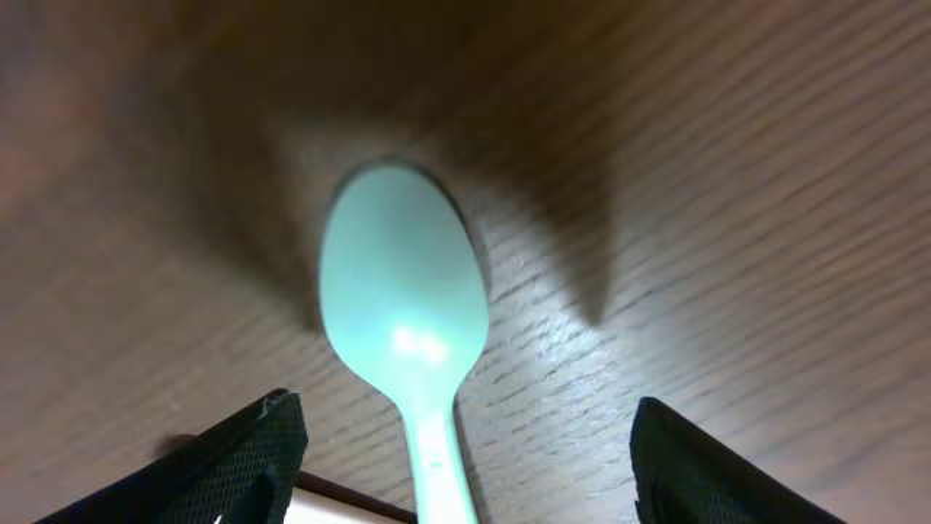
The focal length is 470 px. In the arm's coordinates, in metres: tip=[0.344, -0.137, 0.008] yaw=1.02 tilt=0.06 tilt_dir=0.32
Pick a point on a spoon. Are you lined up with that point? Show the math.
Spoon: at (402, 288)
Where the gripper would land: (458, 391)
Error right in the image ≈ -0.011 m
Error up in the image ≈ 0.026 m
Image right, in the arm's axes = (cos(yaw), sin(yaw)) = (cos(1.02), sin(1.02)) = (0.523, 0.852)
Image up, in the arm's axes = (-sin(yaw), cos(yaw)) = (-0.852, 0.523)
Move = error right × image right + error up × image up = -0.011 × (0.523, 0.852) + 0.026 × (-0.852, 0.523) = (-0.028, 0.004) m
Target = tip + move = (0.344, -0.137) + (-0.028, 0.004) = (0.316, -0.133) m
Length of the move = √((-0.028)² + 0.004²) = 0.028 m
Lined up (within 0.02 m)? 0.028 ≥ 0.02, so no
